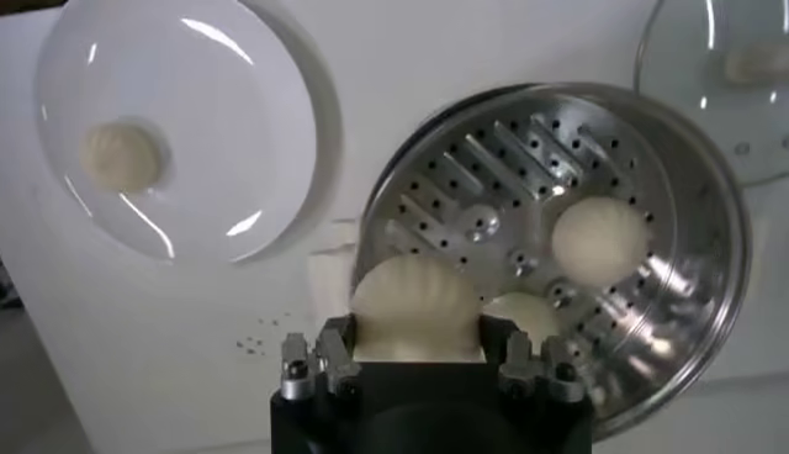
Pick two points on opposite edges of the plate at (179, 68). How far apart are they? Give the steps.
Actual size ≈ 32.3 cm
Opposite edges: (40, 130), (314, 130)
Size in the image = 314 - 40 = 274 px
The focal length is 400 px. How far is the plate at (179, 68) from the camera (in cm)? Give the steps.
Depth = focal length × actual size / size in the image = 400 × 32.3 / 274 = 47.2 cm
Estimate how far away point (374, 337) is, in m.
0.21
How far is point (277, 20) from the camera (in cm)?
44.1
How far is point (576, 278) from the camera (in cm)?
34.3
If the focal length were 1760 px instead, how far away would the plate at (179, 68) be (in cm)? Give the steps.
Depth = focal length × actual size / size in the image = 1760 × 32.3 / 274 = 207.5 cm
